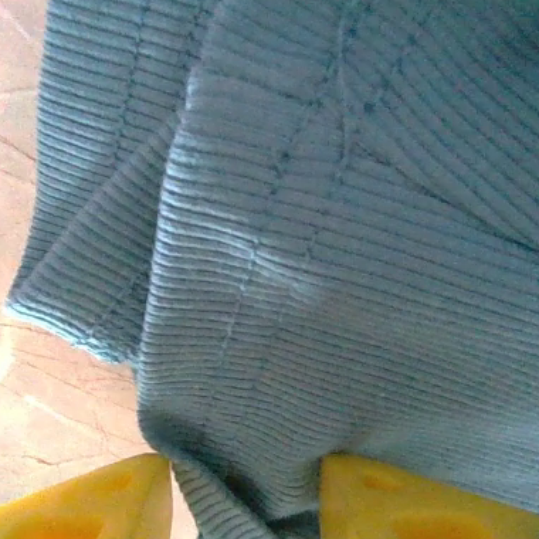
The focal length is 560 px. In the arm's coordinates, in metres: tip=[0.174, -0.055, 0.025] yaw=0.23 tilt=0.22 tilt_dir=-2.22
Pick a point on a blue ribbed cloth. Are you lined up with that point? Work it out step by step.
Blue ribbed cloth: at (369, 182)
Going straight down, the gripper lands at: (244, 483)
Error right in the picture ≈ 0.014 m
Error up in the picture ≈ 0.055 m
Picture right, in the arm's axes = (cos(yaw), sin(yaw)) = (cos(0.23), sin(0.23)) = (0.974, 0.228)
Picture up, in the arm's axes = (-sin(yaw), cos(yaw)) = (-0.228, 0.974)
Move = error right * picture right + error up * picture up = 0.014 * (0.974, 0.228) + 0.055 * (-0.228, 0.974) = (0.001, 0.057) m
New position = tip + move = (0.174, -0.055) + (0.001, 0.057) = (0.175, 0.002) m
Distance to move = sqrt(0.001^2 + 0.057^2) = 0.057 m
Lined up (within 0.02 m)? 0.057 >= 0.02, so no
